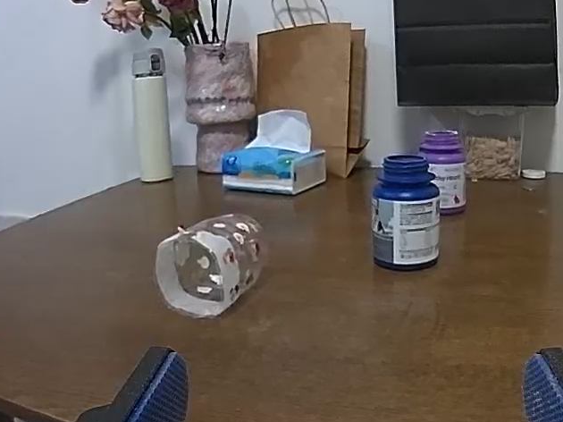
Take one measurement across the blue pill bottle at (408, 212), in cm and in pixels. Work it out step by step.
Physical size ≈ 6.2 cm
Opposite edges: (371, 212), (439, 212)
Size in pixels = 439 - 371 = 68 px
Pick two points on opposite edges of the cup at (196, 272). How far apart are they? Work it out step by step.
Physical size ≈ 9.4 cm
Opposite edges: (157, 286), (265, 250)
Size in pixels = √((265 - 157)² + (286 - 250)²) = 114 px
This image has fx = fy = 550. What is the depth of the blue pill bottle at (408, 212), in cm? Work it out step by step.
Depth = focal length · physical size / size in pixels = 550 · 6.2 / 68 = 50.1 cm
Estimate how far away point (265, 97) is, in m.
0.99
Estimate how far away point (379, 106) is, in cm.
99.3
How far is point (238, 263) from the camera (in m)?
0.42
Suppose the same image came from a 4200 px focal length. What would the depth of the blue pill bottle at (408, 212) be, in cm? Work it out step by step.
Depth = focal length · physical size / size in pixels = 4200 · 6.2 / 68 = 382.9 cm
